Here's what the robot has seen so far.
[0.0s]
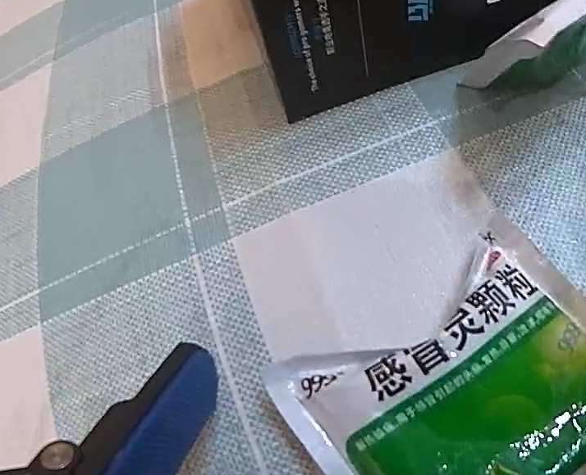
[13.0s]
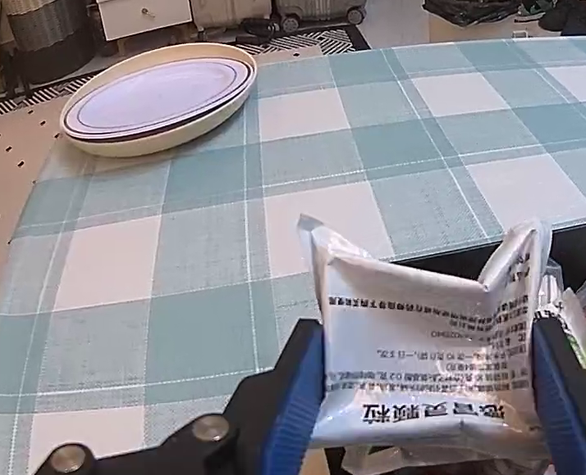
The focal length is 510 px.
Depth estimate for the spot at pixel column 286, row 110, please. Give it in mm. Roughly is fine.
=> 444 mm.
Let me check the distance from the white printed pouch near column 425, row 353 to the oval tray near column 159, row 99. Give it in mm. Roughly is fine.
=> 421 mm.
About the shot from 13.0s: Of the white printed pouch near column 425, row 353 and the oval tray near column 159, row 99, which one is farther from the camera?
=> The oval tray.
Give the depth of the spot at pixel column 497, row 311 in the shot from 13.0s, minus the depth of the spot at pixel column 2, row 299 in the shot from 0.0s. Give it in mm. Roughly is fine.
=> -51 mm.
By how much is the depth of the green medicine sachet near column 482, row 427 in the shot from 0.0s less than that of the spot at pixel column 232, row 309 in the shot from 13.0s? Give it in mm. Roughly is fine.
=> 188 mm.
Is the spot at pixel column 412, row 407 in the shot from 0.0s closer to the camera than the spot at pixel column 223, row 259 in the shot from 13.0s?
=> Yes.
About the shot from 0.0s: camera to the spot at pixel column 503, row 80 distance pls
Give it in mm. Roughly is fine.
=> 157 mm.
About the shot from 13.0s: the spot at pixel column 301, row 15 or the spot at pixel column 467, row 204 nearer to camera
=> The spot at pixel column 467, row 204.
